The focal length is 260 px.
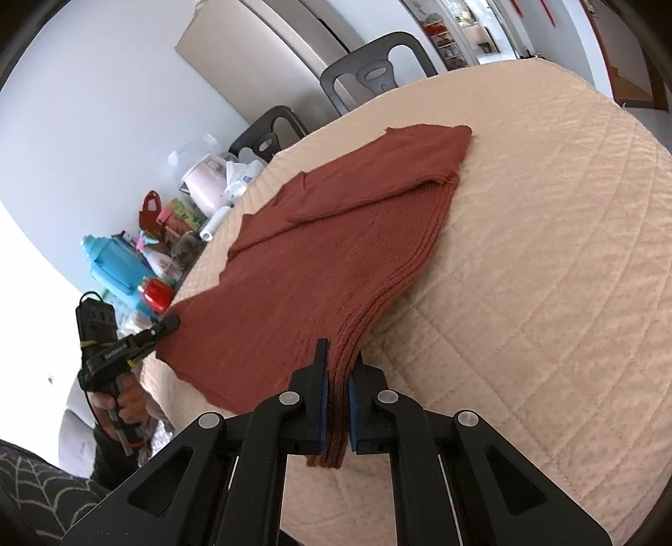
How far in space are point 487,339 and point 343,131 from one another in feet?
1.93

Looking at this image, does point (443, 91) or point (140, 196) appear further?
point (140, 196)

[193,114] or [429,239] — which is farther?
[193,114]

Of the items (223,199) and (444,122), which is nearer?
(444,122)

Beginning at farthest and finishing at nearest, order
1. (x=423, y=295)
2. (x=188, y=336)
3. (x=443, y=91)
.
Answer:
(x=443, y=91) → (x=188, y=336) → (x=423, y=295)

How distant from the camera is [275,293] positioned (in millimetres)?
231

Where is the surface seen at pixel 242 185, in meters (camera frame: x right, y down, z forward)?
(-0.299, -0.314, 0.767)

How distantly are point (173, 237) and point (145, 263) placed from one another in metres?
0.22

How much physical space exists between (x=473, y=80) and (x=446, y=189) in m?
0.39

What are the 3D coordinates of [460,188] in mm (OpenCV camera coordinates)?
(110, -81, 196)

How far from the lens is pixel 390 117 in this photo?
0.43 meters

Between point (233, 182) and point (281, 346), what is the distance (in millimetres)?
758

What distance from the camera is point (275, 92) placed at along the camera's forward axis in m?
1.17

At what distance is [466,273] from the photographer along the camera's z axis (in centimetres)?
14.8

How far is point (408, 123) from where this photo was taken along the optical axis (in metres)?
0.36

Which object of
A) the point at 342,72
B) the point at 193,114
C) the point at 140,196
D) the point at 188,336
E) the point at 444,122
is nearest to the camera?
the point at 188,336

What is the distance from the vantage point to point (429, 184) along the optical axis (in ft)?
0.69

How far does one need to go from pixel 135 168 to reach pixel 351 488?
1378 millimetres

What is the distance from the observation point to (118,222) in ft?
2.64

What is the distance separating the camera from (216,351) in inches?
8.91

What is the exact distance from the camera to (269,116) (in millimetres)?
916

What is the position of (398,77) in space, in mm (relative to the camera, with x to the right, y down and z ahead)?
(341, -1082, 1020)

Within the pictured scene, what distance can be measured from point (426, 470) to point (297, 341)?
140 millimetres
